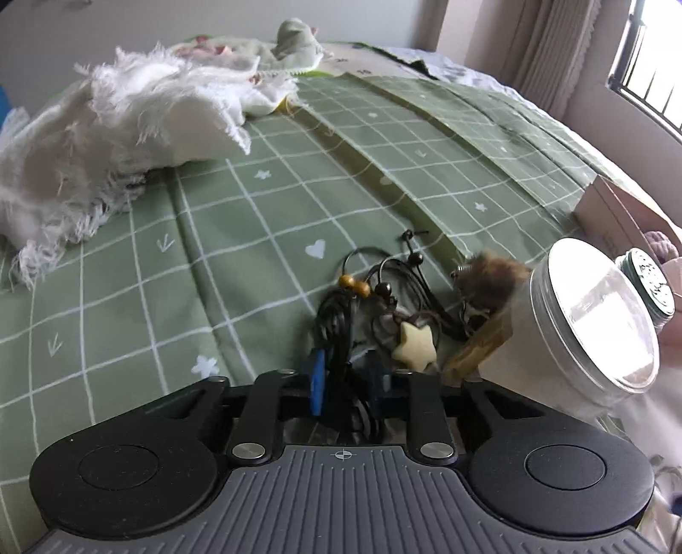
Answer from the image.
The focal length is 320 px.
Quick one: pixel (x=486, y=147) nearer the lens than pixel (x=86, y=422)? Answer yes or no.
no
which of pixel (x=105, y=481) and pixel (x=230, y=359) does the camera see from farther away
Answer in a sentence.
Checking pixel (x=105, y=481) against pixel (x=230, y=359), the farther from the camera turns out to be pixel (x=230, y=359).
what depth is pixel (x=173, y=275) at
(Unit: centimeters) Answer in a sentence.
The distance between the camera and pixel (x=173, y=275) comes out to 18.0 cm.
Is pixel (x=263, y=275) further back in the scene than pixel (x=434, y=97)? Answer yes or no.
no
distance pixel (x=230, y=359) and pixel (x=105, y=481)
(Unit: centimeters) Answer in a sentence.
The straight-line distance between pixel (x=230, y=359) and pixel (x=105, y=481) is 11.5 cm.
